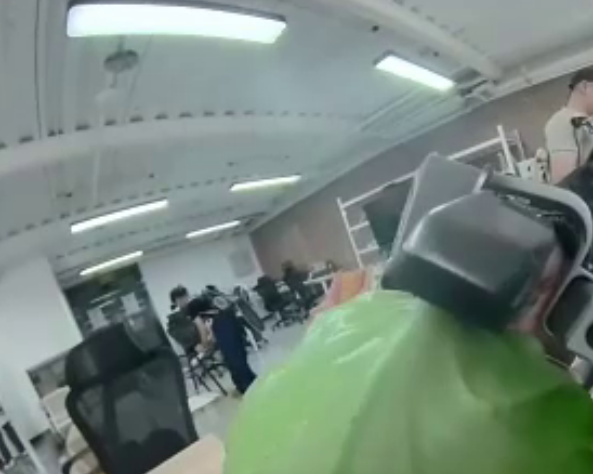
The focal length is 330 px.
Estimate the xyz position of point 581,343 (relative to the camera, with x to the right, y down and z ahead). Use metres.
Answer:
(0.117, 0.039, 0.097)

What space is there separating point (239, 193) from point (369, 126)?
2.567 meters

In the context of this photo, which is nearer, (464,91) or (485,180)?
(485,180)

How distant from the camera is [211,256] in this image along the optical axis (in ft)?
20.525

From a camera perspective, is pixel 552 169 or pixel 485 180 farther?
pixel 552 169

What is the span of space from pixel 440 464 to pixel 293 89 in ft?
13.046

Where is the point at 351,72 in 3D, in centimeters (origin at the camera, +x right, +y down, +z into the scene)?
(51.0, -180.4, 352.9)

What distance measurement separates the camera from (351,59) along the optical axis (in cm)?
326.5

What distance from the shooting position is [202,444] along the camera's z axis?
0.786 metres

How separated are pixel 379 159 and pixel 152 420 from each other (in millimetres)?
4902

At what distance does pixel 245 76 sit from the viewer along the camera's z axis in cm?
320.1

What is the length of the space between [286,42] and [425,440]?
3244 mm

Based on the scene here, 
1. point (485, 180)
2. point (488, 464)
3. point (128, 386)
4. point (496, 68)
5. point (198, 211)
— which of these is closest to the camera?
point (488, 464)

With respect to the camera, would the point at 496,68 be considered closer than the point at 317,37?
No

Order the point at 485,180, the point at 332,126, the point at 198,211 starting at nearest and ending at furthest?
the point at 485,180, the point at 332,126, the point at 198,211

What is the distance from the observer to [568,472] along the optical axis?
0.164ft

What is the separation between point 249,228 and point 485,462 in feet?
21.952

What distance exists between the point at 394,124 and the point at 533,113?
1.955m

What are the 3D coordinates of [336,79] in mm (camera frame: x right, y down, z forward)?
(363, -1748, 3613)

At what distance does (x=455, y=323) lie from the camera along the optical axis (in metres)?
0.079

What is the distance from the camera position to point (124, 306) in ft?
18.847

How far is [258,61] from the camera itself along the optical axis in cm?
301.8

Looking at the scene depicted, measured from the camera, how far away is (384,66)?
278.5 cm
